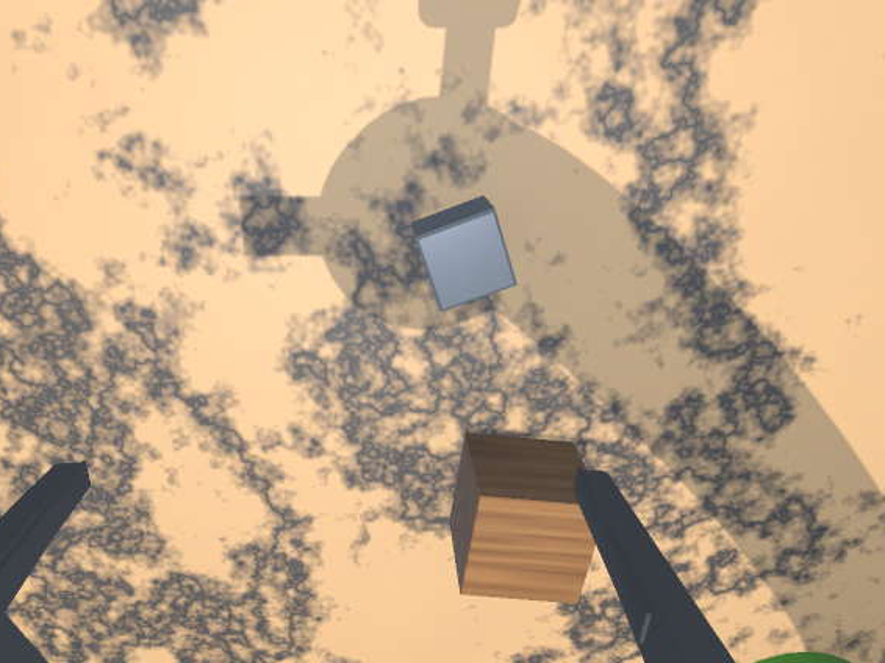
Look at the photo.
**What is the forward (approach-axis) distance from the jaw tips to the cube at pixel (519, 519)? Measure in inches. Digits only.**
3.5

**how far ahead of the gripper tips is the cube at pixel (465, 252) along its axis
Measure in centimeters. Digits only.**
10.9

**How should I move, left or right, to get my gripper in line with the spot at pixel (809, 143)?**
right

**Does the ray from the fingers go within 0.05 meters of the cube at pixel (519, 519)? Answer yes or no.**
no

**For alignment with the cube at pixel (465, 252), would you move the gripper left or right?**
right

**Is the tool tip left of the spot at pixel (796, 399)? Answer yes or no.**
yes

